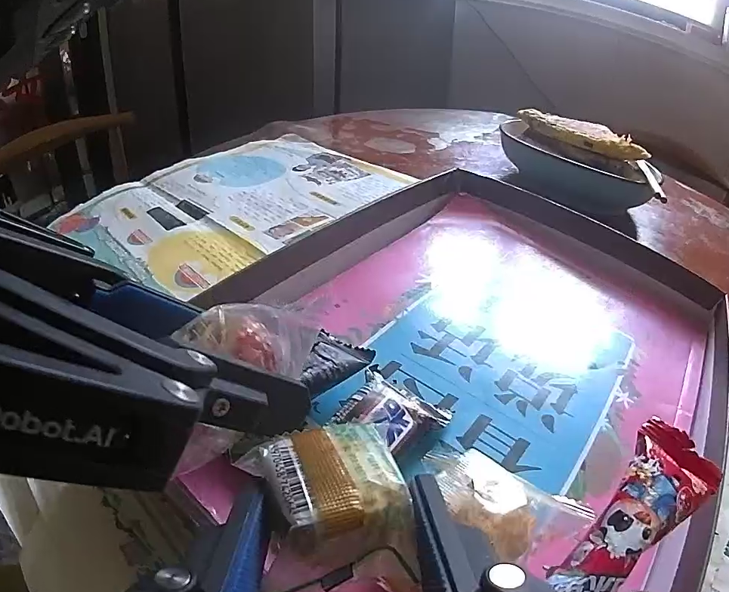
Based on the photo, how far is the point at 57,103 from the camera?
127.7cm

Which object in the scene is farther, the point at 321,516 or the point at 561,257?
the point at 561,257

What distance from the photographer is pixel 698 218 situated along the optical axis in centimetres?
48.1

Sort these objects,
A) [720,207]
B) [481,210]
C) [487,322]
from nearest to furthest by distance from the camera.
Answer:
[487,322] < [481,210] < [720,207]

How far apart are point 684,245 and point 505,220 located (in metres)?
0.237

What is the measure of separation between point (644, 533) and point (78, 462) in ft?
0.460

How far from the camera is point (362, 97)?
1.022 metres

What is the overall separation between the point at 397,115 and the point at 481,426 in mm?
589

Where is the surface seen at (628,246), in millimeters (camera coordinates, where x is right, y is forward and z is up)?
(182, 285, 41)

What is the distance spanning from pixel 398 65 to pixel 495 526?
1168 mm

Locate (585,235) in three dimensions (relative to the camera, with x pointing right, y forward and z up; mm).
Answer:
(157, 304, 47)

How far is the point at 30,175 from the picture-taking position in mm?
1306

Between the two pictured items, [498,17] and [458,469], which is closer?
[458,469]

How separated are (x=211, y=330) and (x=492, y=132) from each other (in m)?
0.609

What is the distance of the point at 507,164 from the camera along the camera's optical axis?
1.685ft

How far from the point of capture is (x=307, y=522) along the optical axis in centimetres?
8.9

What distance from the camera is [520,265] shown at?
289 millimetres

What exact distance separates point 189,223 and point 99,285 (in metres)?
0.227

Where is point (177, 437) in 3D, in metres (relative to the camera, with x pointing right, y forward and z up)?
(-0.030, 0.068, -0.022)

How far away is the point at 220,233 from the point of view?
326 millimetres

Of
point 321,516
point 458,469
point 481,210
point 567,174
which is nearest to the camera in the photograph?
point 321,516

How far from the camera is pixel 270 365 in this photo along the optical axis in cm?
13.5

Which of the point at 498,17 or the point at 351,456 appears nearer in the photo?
the point at 351,456
